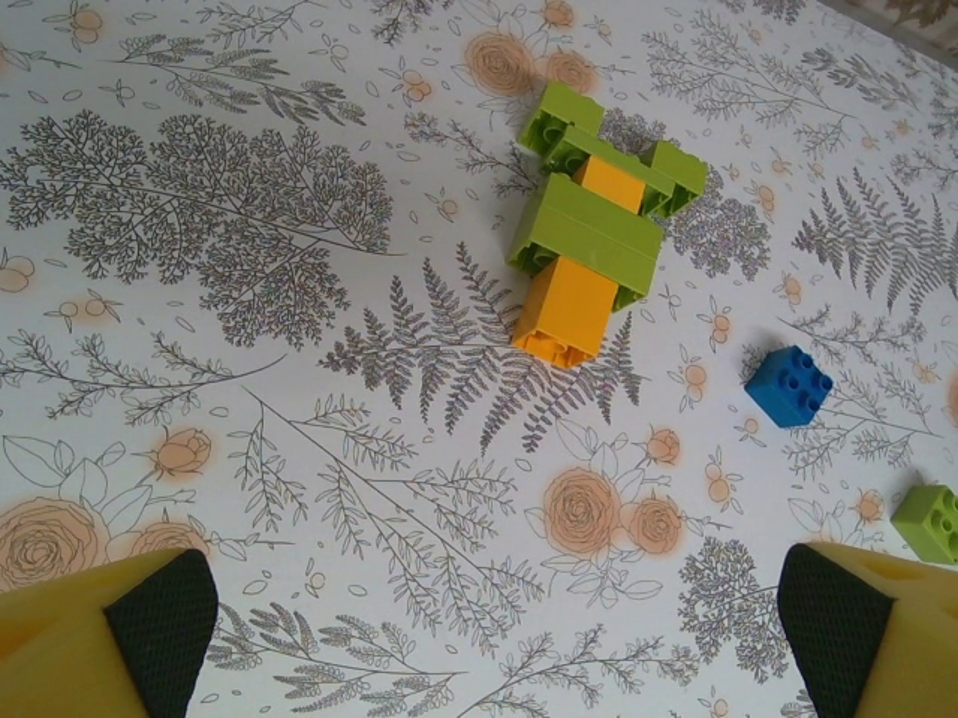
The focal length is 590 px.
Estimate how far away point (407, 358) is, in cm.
26.5
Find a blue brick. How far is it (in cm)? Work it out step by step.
Pixel: (789, 388)
Edges: (765, 359), (814, 414)
Size in the image = √((814 - 765)² + (414 - 359)²) = 74 px
Actual size ≈ 3.8 cm
Distance from the camera = focal length · actual size / size in the image = 590 · 3.8 / 74 = 30.3 cm
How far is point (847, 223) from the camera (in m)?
0.38
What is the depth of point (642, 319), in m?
0.31
